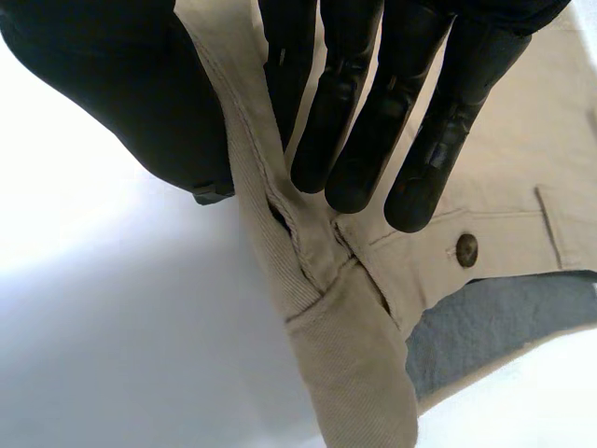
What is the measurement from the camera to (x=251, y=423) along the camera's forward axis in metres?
0.149

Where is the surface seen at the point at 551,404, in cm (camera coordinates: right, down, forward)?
(14.7, 10.5, 20.9)

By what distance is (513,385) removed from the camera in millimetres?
203

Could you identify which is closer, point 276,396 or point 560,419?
point 276,396

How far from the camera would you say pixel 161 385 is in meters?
0.143

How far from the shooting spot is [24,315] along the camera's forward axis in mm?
135

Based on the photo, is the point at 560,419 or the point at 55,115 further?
the point at 560,419

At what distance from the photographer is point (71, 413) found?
0.433ft

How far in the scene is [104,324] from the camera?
14.2 centimetres

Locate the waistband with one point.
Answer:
[281,251]

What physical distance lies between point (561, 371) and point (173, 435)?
219 mm

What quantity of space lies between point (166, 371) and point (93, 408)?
2.7cm

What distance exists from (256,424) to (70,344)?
7.9cm

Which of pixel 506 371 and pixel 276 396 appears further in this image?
pixel 506 371

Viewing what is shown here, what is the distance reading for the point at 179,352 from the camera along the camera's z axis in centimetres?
14.7

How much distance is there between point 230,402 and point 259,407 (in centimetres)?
1.2

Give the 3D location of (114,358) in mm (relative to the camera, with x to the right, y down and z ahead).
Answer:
(-70, 53, 140)

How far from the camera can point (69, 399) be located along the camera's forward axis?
0.436ft

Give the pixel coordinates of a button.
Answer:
(466,249)
